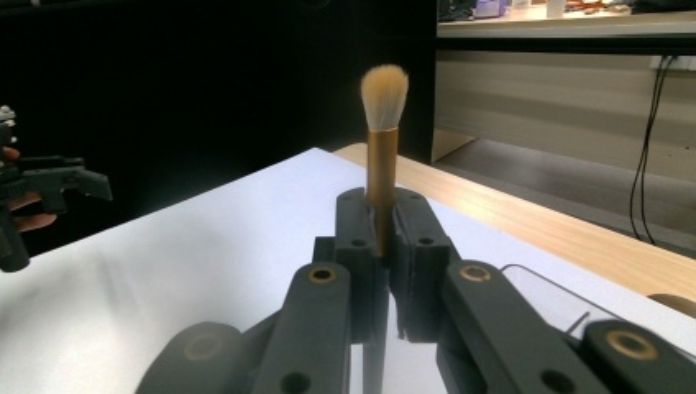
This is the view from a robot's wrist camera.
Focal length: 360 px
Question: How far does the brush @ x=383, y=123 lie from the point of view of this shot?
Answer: About 3.4 in

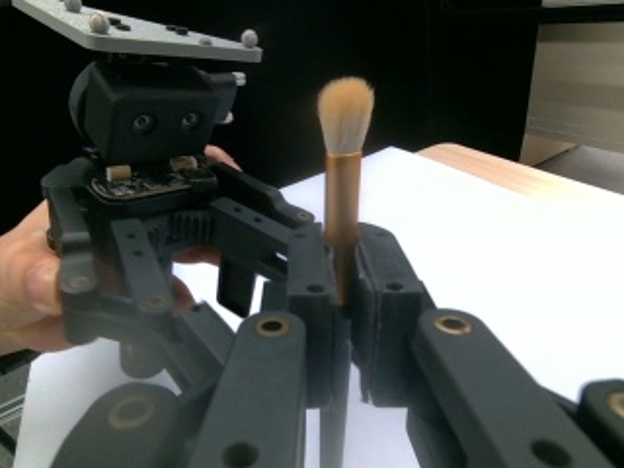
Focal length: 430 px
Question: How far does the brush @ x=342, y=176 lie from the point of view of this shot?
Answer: About 3.6 in

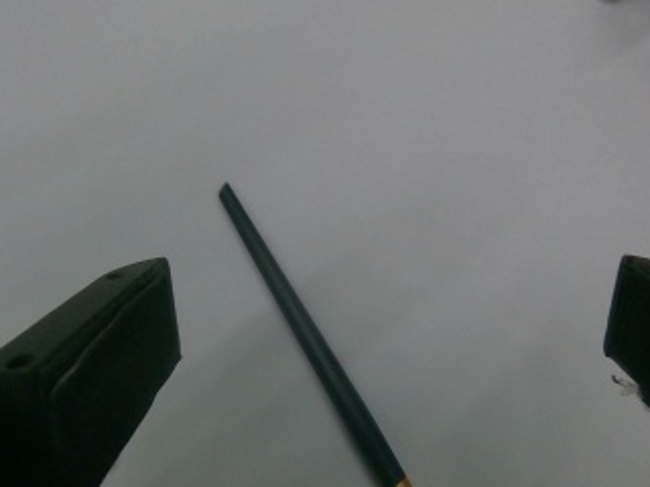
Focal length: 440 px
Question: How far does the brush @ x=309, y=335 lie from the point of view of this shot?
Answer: About 5.5 in

